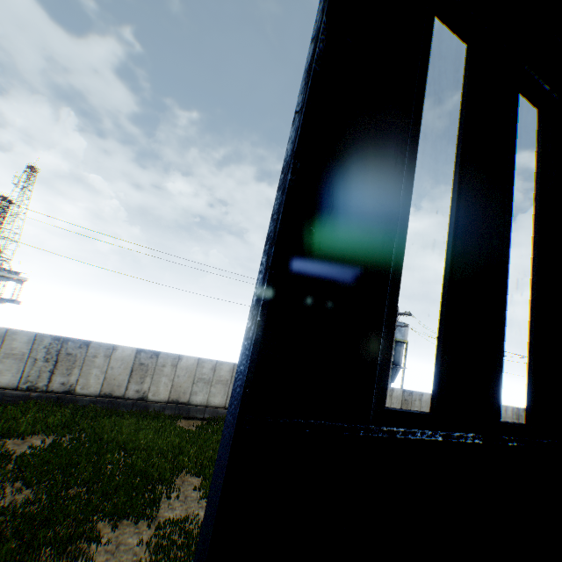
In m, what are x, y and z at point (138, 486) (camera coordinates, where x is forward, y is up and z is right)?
(9.87, -7.20, -5.01)

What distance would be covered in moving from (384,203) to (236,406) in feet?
6.46

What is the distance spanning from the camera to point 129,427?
44.9 feet

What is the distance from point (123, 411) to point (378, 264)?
717 inches

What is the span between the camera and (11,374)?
47.1ft

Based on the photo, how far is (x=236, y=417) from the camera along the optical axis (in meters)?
1.68

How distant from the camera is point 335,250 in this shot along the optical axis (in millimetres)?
2160

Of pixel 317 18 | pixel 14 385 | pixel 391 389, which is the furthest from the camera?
pixel 391 389

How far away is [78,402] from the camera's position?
15.4 metres

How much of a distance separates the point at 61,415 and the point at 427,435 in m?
17.3

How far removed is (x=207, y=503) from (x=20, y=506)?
414 inches

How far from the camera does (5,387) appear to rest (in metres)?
14.2

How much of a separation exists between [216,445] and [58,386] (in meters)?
9.12

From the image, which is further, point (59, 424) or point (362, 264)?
point (59, 424)

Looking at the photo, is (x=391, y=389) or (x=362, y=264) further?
(x=391, y=389)

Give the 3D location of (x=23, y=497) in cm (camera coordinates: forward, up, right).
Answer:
(851, -655, -780)

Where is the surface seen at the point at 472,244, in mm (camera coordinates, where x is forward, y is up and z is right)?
(2883, 374, 1968)

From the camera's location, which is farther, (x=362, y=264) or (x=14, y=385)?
(x=14, y=385)

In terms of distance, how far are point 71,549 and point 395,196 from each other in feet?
34.7

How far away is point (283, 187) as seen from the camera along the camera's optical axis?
6.71 feet

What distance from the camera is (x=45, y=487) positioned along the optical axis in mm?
8758

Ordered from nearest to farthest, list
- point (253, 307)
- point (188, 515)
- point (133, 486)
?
point (253, 307), point (188, 515), point (133, 486)

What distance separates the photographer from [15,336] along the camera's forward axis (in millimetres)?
14547
